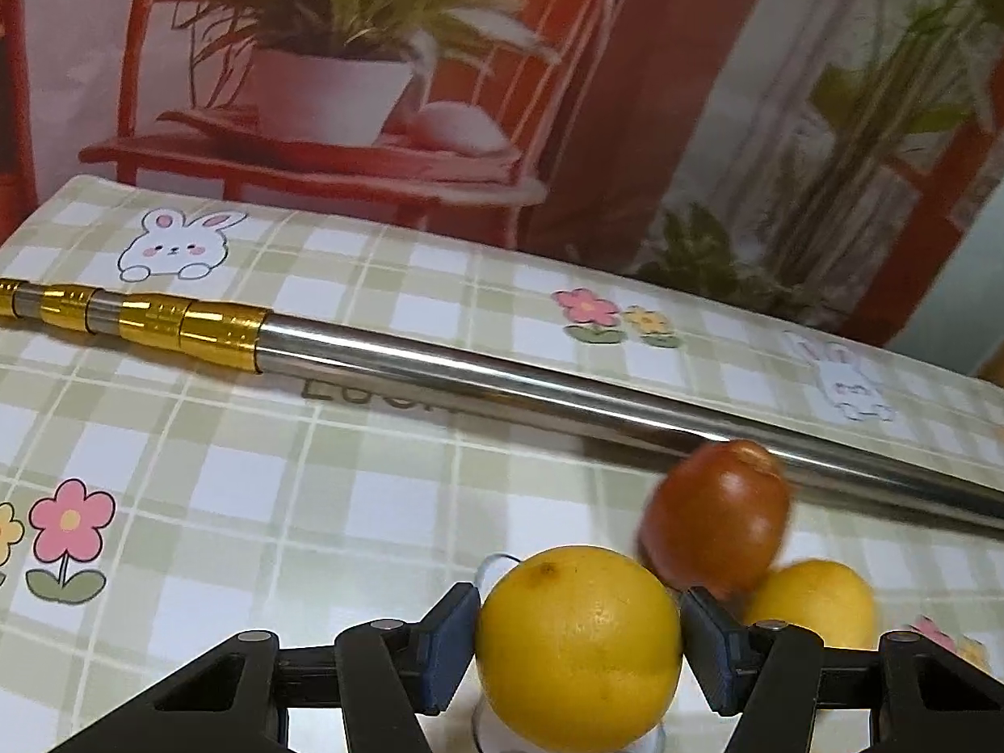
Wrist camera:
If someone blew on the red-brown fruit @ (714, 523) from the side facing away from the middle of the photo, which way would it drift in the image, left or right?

left

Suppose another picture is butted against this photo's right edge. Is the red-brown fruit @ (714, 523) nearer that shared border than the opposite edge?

yes

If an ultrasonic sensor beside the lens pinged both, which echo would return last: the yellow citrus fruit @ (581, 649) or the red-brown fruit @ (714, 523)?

the red-brown fruit

